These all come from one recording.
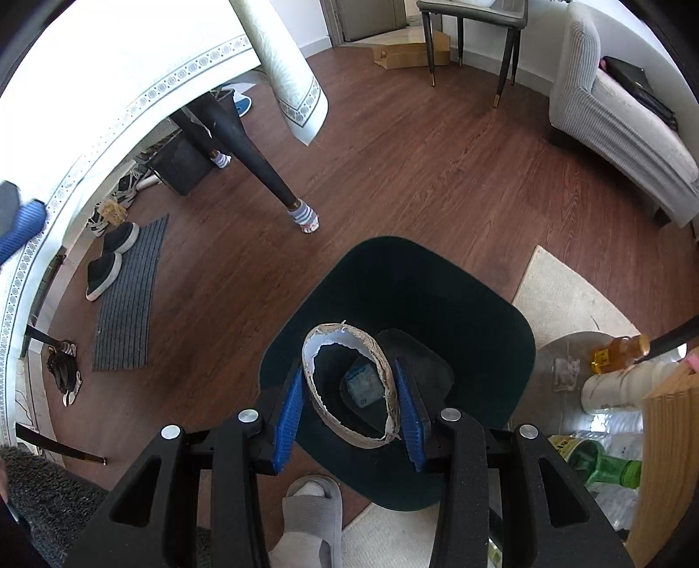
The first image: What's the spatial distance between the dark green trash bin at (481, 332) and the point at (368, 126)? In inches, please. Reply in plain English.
The real-world distance between the dark green trash bin at (481, 332) and the point at (368, 126) is approximately 31.8 in.
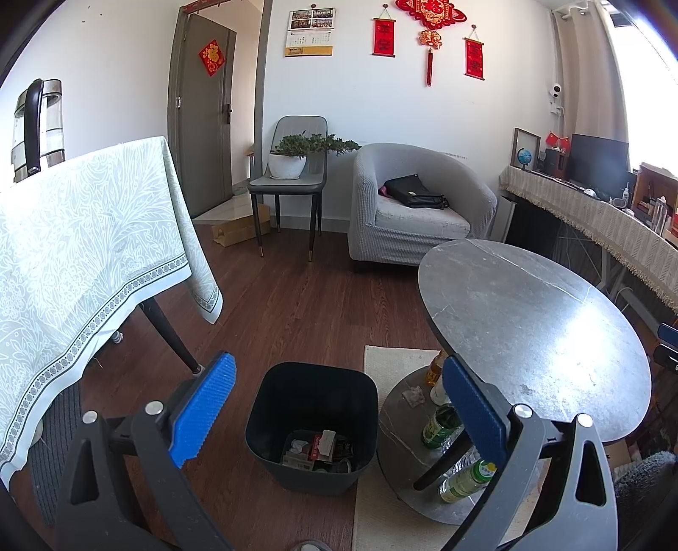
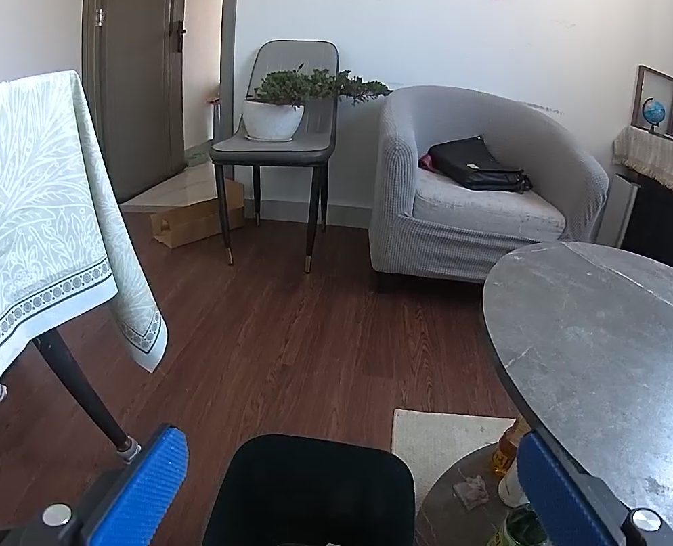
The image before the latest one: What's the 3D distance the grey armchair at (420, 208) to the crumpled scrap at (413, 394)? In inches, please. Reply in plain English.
The grey armchair at (420, 208) and the crumpled scrap at (413, 394) sit about 37.8 in from each other.
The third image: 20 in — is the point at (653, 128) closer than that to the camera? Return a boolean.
False
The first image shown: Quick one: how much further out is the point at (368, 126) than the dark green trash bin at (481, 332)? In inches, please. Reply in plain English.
The range offset of the point at (368, 126) beyond the dark green trash bin at (481, 332) is 19.8 in.
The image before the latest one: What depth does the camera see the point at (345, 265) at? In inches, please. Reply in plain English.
The distance between the lens and the point at (345, 265) is 57.1 in.
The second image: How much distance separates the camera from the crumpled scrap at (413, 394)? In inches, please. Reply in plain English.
The crumpled scrap at (413, 394) lies at roughly 24.0 in from the camera.
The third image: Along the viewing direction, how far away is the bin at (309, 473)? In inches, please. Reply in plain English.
From the lens, the bin at (309, 473) is about 20.2 in away.
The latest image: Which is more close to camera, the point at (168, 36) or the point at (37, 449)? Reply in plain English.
Out of the point at (168, 36) and the point at (37, 449), closest to the camera is the point at (37, 449).
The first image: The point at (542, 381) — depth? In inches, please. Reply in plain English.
The point at (542, 381) lies at roughly 12.4 in from the camera.
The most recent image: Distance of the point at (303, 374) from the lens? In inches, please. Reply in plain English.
Along the camera's viewing axis, the point at (303, 374) is 39.7 in out.
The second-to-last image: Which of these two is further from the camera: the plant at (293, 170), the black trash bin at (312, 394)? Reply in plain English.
When the plant at (293, 170) and the black trash bin at (312, 394) are compared by camera distance, the farther is the plant.
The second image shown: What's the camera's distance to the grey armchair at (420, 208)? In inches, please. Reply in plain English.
The camera is separated from the grey armchair at (420, 208) by 49.6 in.
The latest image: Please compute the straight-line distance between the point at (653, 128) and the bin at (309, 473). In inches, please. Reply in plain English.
The real-world distance between the point at (653, 128) and the bin at (309, 473) is approximately 74.6 in.
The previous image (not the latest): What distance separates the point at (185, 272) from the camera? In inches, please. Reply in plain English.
In camera coordinates, the point at (185, 272) has a depth of 17.9 in.
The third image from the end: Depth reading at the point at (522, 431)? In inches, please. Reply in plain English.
The point at (522, 431) is at a depth of 2.4 in.
